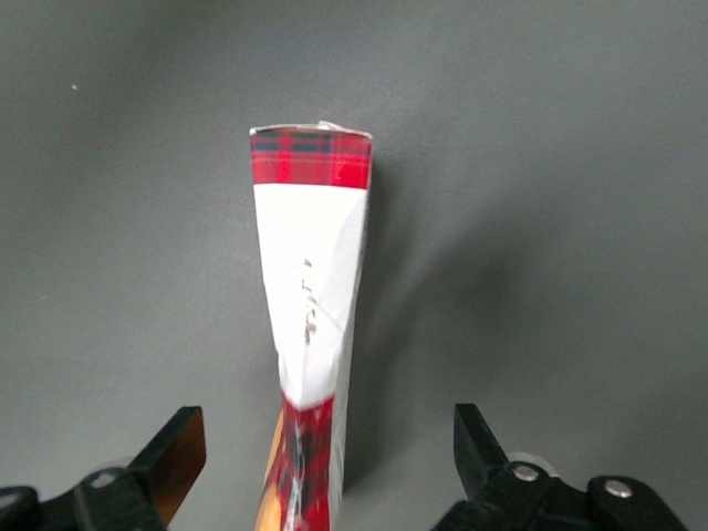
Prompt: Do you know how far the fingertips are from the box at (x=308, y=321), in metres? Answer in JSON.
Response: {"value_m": 0.038}

